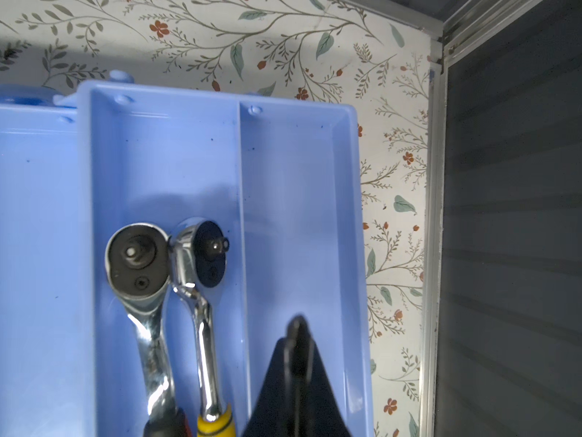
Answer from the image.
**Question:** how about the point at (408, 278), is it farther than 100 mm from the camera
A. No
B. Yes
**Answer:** B.

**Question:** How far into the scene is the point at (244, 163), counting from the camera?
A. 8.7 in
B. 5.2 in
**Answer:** B.

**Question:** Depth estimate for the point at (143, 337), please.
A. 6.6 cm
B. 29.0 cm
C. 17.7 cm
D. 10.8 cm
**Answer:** D.

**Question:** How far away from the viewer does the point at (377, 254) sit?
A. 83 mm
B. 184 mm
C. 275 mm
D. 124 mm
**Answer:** C.

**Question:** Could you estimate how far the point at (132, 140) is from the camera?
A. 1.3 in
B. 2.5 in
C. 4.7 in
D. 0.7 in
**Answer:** C.

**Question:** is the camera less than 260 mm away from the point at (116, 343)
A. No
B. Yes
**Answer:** B.

